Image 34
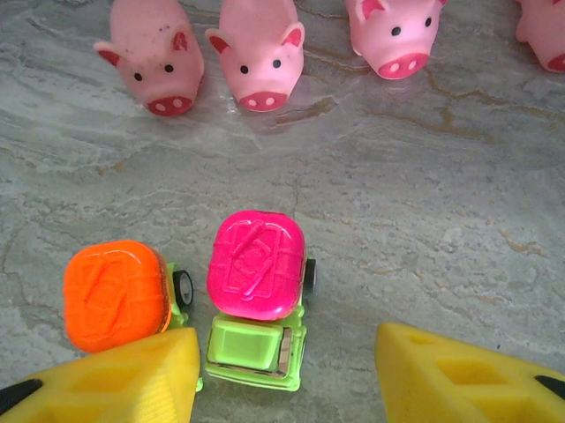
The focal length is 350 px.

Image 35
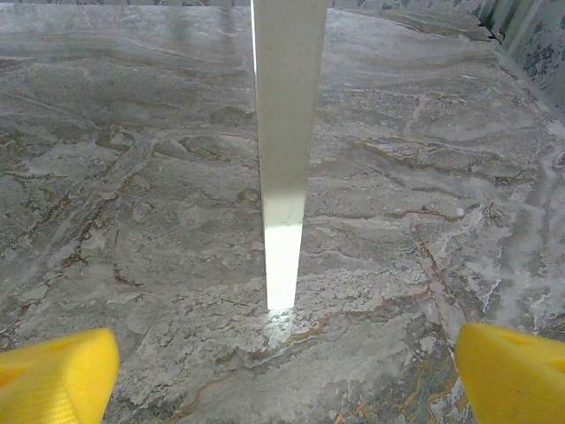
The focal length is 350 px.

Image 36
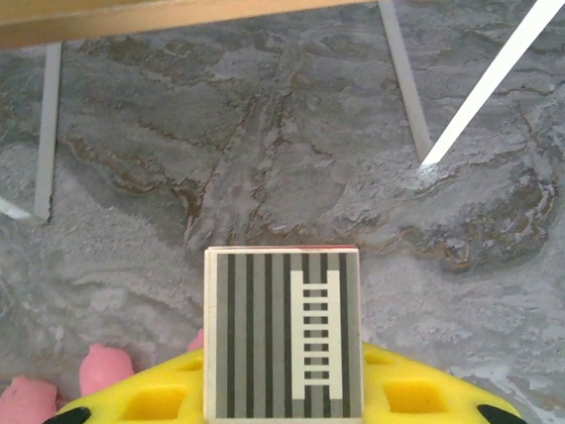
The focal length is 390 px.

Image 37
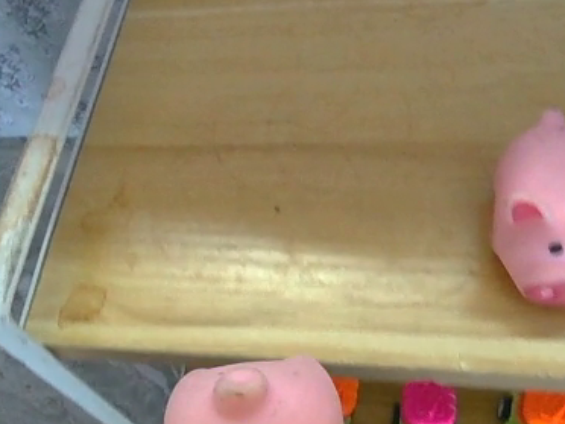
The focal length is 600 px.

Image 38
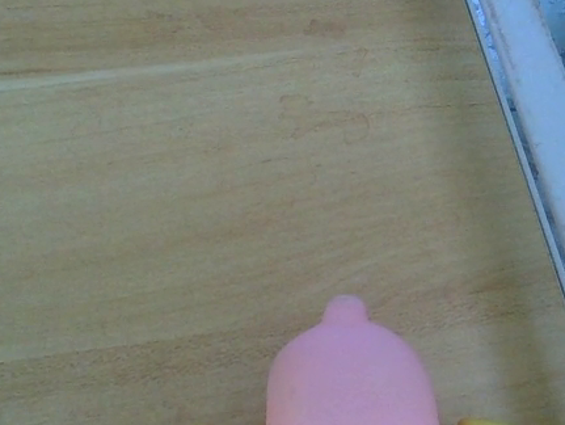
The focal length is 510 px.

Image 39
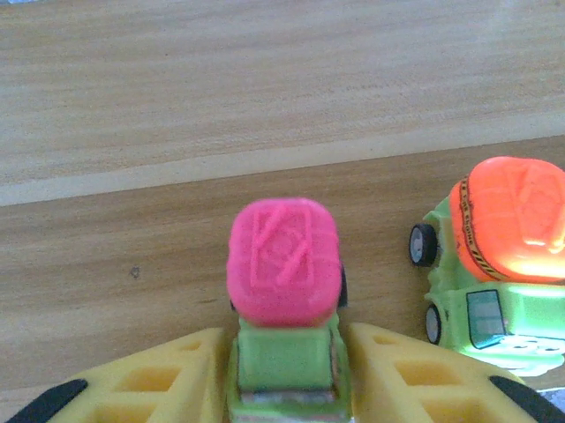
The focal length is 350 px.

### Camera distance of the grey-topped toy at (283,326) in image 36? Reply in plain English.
The distance between the lens and the grey-topped toy at (283,326) in image 36 is 2.5 inches.

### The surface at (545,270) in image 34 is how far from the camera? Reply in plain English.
The surface at (545,270) in image 34 has a depth from the camera of 4.5 inches.

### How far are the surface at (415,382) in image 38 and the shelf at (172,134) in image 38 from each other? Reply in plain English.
As the crow flies, the surface at (415,382) in image 38 to the shelf at (172,134) in image 38 is 3.2 inches.

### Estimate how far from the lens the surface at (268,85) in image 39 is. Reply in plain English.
Measured from the camera, the surface at (268,85) in image 39 is 5.5 inches away.

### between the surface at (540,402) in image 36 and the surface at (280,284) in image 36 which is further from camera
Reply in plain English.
Depth comparison of the surface at (540,402) in image 36 and the surface at (280,284) in image 36: the farther is the surface at (540,402) in image 36.

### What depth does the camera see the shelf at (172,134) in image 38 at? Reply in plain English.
Along the camera's viewing axis, the shelf at (172,134) in image 38 is 5.0 inches out.

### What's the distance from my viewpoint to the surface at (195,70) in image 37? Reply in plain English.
The estimated depth of the surface at (195,70) in image 37 from the camera is 8.7 inches.

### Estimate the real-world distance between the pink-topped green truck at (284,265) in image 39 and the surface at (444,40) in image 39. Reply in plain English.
The distance of the pink-topped green truck at (284,265) in image 39 from the surface at (444,40) in image 39 is about 5.3 inches.

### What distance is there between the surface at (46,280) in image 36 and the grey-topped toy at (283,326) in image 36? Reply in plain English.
The actual distance between the surface at (46,280) in image 36 and the grey-topped toy at (283,326) in image 36 is close to 10.2 inches.

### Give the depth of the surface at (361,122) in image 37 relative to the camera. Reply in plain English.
The distance between the lens and the surface at (361,122) in image 37 is 7.9 inches.

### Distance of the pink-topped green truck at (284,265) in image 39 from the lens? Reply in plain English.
Looking through the camera, the pink-topped green truck at (284,265) in image 39 is about 2.8 inches away.

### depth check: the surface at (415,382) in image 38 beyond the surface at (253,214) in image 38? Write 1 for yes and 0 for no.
0

